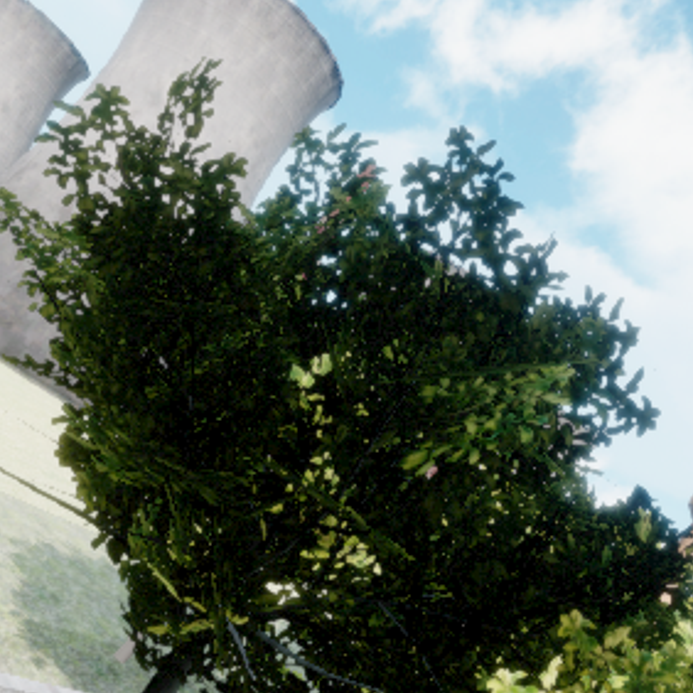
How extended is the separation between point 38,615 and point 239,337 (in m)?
10.6

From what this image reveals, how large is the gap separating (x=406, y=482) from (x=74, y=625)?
1055cm

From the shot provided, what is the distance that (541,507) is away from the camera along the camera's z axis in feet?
34.9

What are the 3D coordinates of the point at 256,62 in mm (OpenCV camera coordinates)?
(-9608, -27854, 80360)

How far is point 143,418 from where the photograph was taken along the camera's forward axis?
7511mm

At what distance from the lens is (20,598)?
16.7 m

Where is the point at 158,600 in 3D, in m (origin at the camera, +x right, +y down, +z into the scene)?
(-2.34, 3.16, 9.25)

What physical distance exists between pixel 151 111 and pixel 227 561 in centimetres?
7497

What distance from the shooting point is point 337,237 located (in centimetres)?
974

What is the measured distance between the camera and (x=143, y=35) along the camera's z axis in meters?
80.2

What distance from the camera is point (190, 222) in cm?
773

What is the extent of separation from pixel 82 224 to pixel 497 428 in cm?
522

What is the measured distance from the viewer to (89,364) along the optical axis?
9490mm

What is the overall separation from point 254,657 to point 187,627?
1.59m

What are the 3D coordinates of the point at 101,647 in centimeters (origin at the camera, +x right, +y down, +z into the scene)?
(-577, 713, 1731)

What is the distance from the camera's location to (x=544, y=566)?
418 inches

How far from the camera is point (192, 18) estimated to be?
3107 inches
